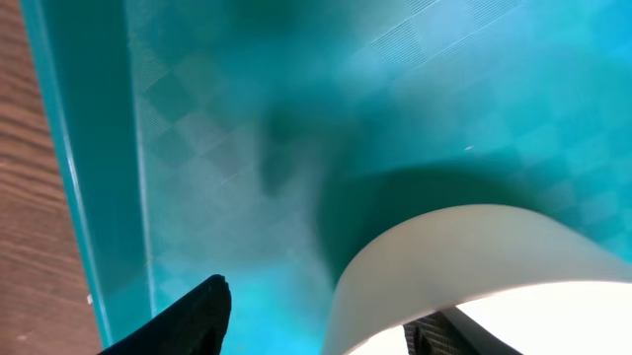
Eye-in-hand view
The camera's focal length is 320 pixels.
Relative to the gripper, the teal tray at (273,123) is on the left.
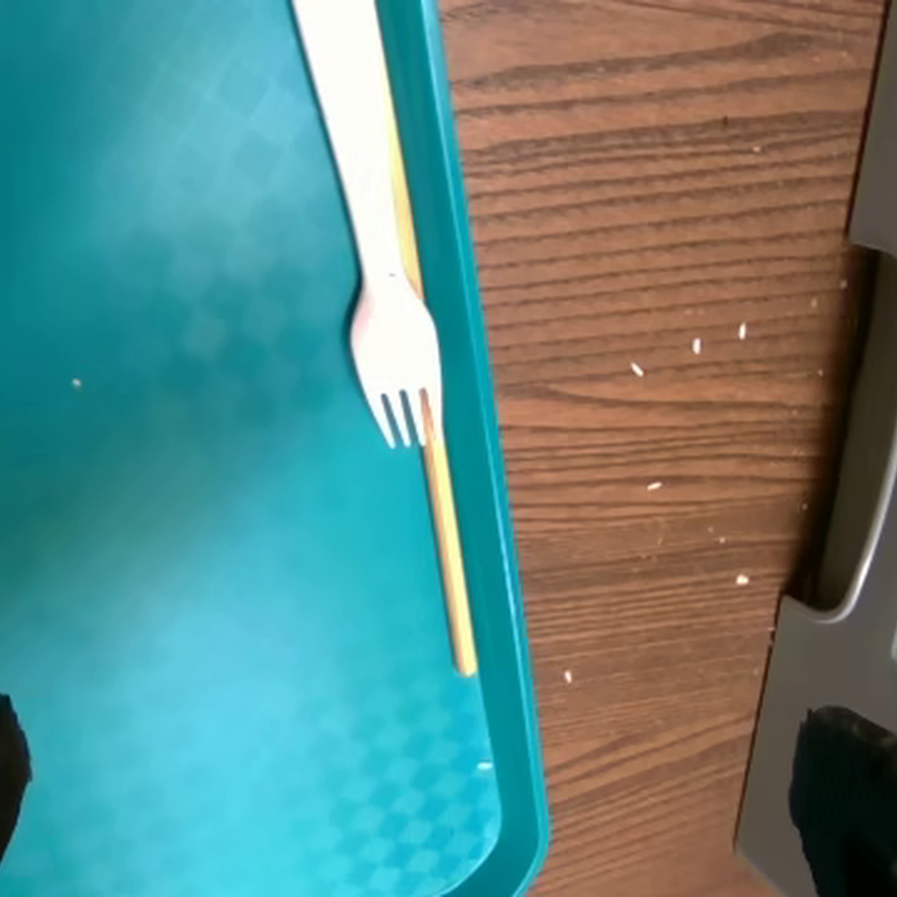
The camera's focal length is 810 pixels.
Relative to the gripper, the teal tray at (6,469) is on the left.
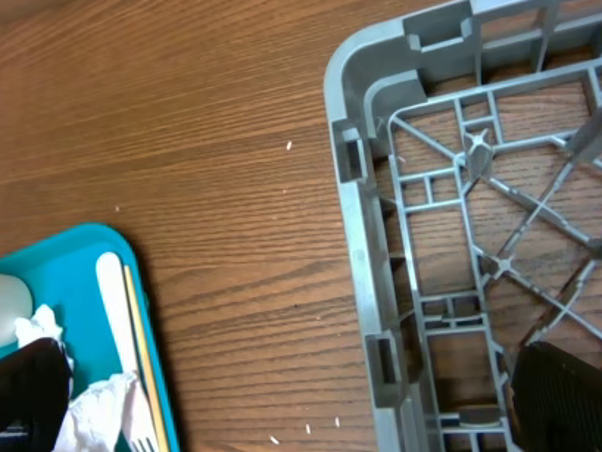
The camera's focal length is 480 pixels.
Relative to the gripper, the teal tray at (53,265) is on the left.
